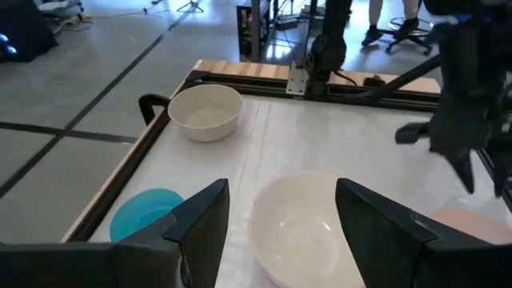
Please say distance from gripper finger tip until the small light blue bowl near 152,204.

Roughly 39.3 centimeters.

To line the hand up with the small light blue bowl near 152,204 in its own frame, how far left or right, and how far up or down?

19.3 centimeters left, 18.9 centimeters down.

